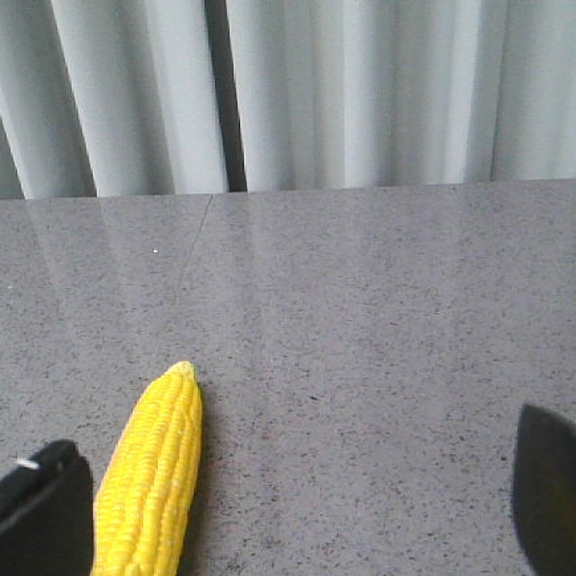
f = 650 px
Q: in the gripper frame, how should the end effector translate to align with the corn at pixel 144,498?
Answer: 7.7cm left; 12.8cm down
How much distance separates the camera from the corn at pixel 144,498?
Answer: 31.6cm
